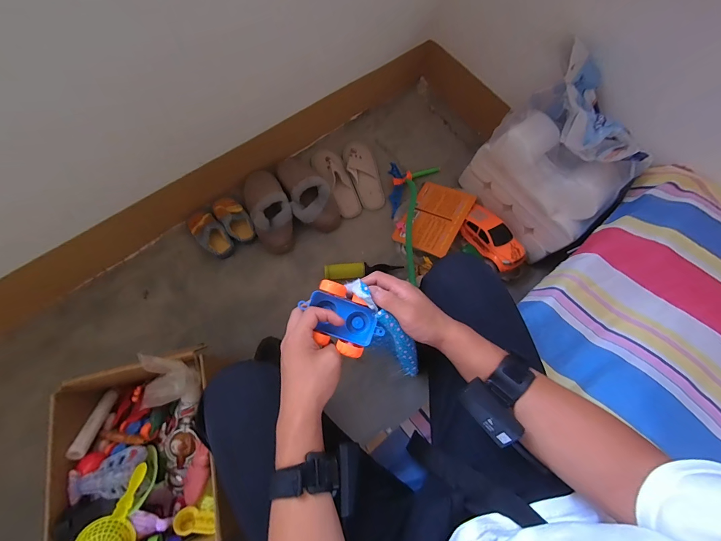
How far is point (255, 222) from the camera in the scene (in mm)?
923

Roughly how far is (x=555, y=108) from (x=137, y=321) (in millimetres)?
1269

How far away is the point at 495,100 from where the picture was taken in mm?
1053

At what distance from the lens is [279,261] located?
37.19 inches

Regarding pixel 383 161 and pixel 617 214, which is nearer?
pixel 617 214

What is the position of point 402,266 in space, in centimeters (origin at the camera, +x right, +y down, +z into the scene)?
(12.8, -1.2, 97.0)

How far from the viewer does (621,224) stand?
72.2 centimetres

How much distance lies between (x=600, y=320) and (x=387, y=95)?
1.07 metres

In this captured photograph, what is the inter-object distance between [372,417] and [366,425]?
0.078 ft

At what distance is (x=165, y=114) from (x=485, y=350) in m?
0.88

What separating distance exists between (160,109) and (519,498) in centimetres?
101.0

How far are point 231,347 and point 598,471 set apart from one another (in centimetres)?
77.7

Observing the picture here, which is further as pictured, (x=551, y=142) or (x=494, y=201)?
(x=494, y=201)

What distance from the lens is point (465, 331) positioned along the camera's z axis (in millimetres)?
400

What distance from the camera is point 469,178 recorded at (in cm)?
103.5

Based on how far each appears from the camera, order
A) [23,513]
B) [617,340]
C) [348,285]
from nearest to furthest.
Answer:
1. [348,285]
2. [617,340]
3. [23,513]

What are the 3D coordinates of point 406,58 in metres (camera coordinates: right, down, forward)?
(0.169, -0.779, 1.169)

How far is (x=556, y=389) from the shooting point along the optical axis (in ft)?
1.15

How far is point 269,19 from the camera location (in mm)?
752

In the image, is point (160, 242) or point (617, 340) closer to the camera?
point (617, 340)

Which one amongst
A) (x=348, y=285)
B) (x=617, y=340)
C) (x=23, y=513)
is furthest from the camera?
(x=23, y=513)

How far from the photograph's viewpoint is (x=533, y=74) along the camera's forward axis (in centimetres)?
90.1

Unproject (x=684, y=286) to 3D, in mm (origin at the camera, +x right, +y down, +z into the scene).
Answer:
(674, 34, 663)
